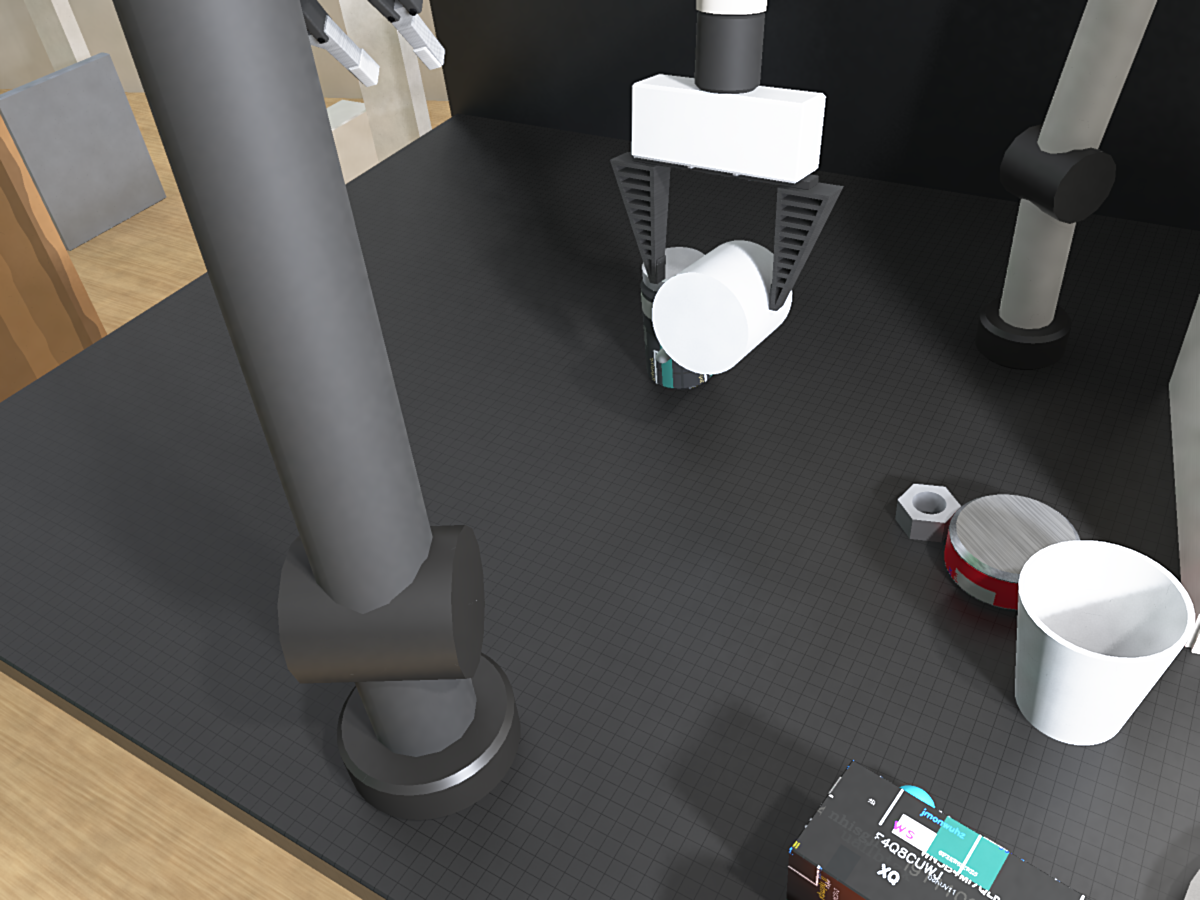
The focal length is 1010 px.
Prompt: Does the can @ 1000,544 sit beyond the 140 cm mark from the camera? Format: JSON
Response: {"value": false}

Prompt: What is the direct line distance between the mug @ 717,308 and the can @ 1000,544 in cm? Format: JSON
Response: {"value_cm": 25.0}

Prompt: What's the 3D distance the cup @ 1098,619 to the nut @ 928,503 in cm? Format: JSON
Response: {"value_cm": 16.2}

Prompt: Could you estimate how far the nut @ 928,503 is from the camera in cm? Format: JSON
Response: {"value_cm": 75.5}

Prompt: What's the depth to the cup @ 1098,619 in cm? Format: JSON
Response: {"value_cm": 61.8}

